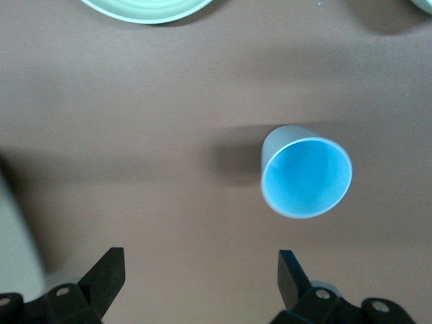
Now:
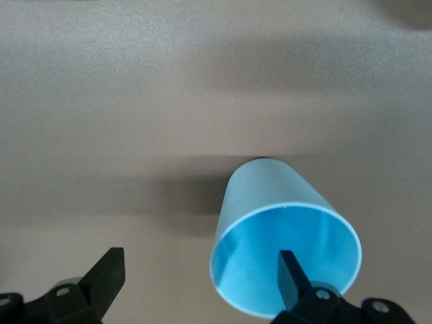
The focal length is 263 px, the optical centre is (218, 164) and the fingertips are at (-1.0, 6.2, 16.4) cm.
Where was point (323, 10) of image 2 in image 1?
[324, 25]
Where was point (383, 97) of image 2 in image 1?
[367, 80]
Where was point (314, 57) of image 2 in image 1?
[319, 56]
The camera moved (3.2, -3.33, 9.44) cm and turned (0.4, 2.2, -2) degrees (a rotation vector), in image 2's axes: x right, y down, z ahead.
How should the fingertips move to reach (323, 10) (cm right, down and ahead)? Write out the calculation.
Same point in image 1: (324, 25)
Lens distortion: small
Without the rotation = (324, 25) rotated by (-0.4, -2.2, 2) degrees = (317, 33)
Shift in y = 33 - 10 = 23 px
Pixels from centre = 33 - 164 = -131 px
Depth = (focal length · move down - pixels from centre · move ahead) / shift = (263 · (-3.33) - (-131) · 9.44) / 23 = (-875.79 - (-1236.64)) / 23 = 360.85 / 23 = 15.7 cm
Right of the camera ≈ 6.4 cm
Down from the camera ≈ -9.3 cm
Offset = (right, down, depth) - fingertips = (6.4, -9.3, 15.7) - (-1.0, 6.2, 16.4) = (7.4, -15.5, -0.7) cm
Is that point where the fingertips would close? no
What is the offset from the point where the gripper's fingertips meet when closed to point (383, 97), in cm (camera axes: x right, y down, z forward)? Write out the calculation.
Same point in image 1: (367, 80)
Lens distortion: small
Without the rotation = (367, 80) rotated by (-0.4, -2.2, 2) degrees = (356, 89)
Shift in x = 356 - 383 = -27 px
Pixels from centre = 356 - 218 = 138 px
Depth = (focal length · move right - pixels from centre · move ahead) / shift = (263 · 3.2 - 138 · 9.44) / (-27) = (841.6 - 1302.72) / (-27) = -461.12 / (-27) = 17.1 cm
Right of the camera ≈ 11.0 cm
Down from the camera ≈ -4.4 cm
Offset = (right, down, depth) - fingertips = (11.0, -4.4, 17.1) - (-1.0, 6.2, 16.4) = (12.0, -10.6, 0.7) cm
Is that point where the fingertips would close? no
